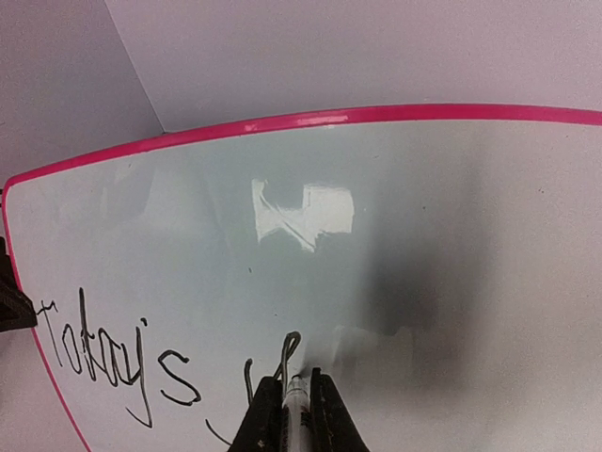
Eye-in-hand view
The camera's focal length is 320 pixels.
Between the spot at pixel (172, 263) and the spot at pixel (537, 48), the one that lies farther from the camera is the spot at pixel (537, 48).
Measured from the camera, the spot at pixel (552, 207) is 3.7 inches away.
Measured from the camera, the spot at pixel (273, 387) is 3.1 inches away.
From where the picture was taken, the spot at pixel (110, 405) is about 7.1 inches away.
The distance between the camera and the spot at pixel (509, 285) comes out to 4.1 inches.
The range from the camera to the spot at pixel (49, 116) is 18.9 inches.
